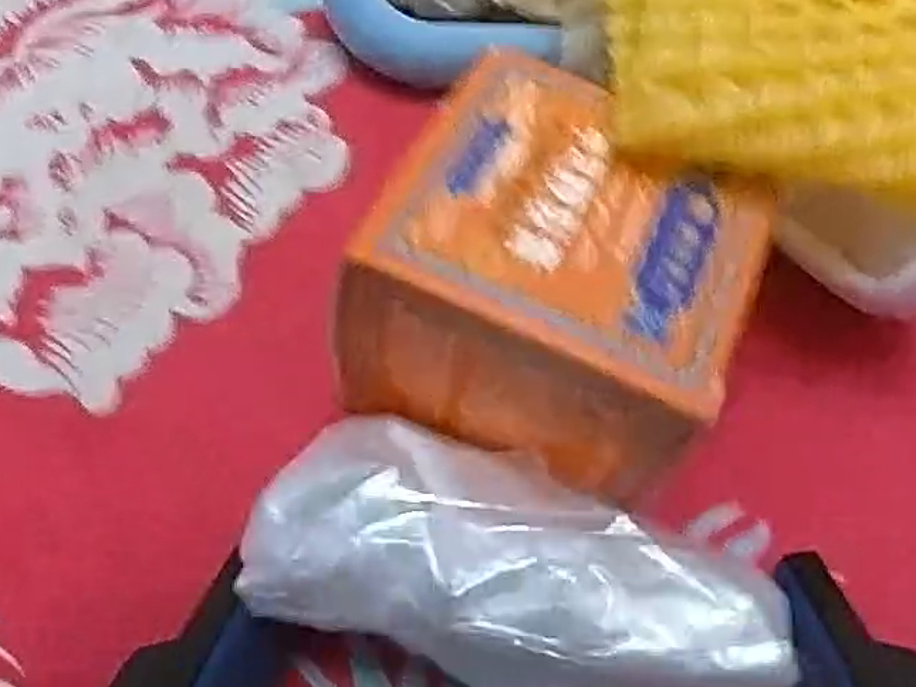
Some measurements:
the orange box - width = 47mm
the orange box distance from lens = 102mm
